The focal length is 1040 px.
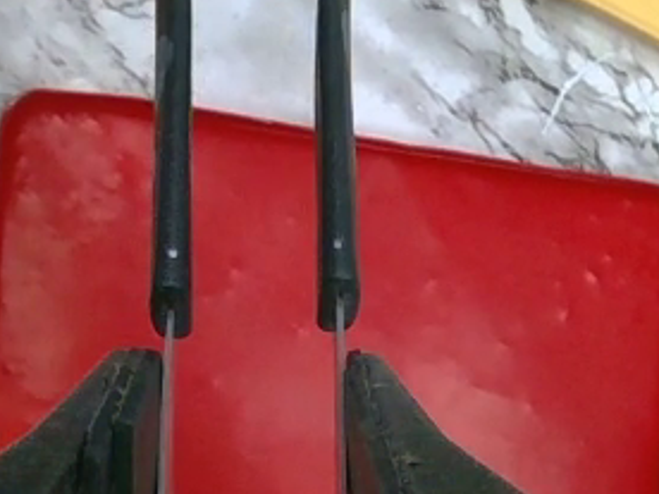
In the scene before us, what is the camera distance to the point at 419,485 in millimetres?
93

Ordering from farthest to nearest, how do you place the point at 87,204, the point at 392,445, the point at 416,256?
the point at 416,256
the point at 87,204
the point at 392,445

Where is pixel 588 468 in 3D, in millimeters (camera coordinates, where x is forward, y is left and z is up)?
(374, -92, -79)

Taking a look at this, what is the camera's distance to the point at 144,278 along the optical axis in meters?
0.343

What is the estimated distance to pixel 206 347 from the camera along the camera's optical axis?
0.347 metres

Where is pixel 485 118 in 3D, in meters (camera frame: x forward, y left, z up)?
(0.369, -0.055, 0.046)

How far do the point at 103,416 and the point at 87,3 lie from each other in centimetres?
25.8

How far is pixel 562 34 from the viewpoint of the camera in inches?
14.75

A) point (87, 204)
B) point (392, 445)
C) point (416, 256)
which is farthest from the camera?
point (416, 256)

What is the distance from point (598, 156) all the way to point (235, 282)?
13.9 cm

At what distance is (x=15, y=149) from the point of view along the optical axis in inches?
13.21

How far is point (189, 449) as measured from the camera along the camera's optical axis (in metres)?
0.346

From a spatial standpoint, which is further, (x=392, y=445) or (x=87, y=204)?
(x=87, y=204)

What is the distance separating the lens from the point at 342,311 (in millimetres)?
153

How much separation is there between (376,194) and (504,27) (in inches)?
3.01

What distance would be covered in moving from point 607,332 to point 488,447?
0.060m

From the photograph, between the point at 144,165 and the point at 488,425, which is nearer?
the point at 144,165

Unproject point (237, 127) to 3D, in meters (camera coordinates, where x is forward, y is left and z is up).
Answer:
(0.349, 0.031, 0.040)

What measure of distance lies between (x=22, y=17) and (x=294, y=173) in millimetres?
104

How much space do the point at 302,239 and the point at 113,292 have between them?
66 millimetres

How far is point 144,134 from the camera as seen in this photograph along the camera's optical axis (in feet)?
1.127

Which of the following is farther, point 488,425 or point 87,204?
point 488,425

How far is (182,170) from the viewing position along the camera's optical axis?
5.85 inches
